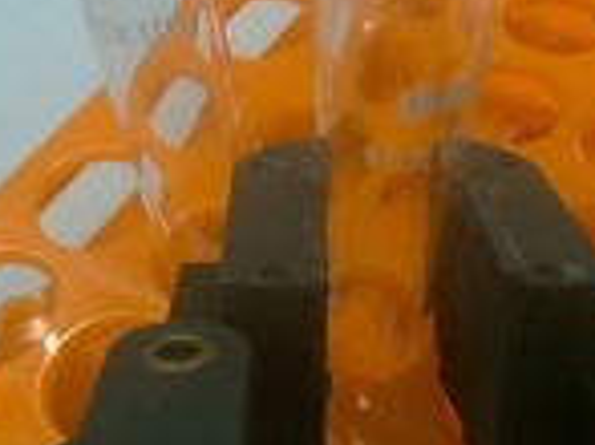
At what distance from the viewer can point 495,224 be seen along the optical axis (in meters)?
0.082

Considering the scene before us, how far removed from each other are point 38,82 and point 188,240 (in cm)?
12.1

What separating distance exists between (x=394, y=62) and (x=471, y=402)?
3.3 cm

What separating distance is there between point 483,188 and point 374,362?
2.2 cm

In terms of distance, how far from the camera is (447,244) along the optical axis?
3.50 inches

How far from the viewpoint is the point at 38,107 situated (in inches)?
8.62

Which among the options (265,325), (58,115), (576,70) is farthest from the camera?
(58,115)

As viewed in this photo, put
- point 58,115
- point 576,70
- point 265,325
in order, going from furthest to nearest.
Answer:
point 58,115
point 576,70
point 265,325

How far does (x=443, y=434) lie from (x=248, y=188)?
32mm

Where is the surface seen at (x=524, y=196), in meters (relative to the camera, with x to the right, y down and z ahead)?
(0.022, -0.003, 0.087)

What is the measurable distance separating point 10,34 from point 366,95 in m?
0.185

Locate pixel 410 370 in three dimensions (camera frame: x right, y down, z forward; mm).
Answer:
(12, 16, 95)

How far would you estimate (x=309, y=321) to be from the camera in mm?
76

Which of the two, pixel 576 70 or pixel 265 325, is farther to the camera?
pixel 576 70

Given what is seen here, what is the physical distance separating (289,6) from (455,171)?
8.6 centimetres

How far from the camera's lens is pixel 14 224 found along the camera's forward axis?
13.1cm

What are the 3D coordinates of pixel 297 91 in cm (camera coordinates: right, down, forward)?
(0.0, -2.1, 14.1)

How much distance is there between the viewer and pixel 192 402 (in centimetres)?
6.7

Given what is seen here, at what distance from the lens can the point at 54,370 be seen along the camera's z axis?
11.4 centimetres

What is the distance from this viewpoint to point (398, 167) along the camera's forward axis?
83 mm

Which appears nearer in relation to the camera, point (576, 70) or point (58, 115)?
point (576, 70)

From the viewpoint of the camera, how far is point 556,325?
74 millimetres
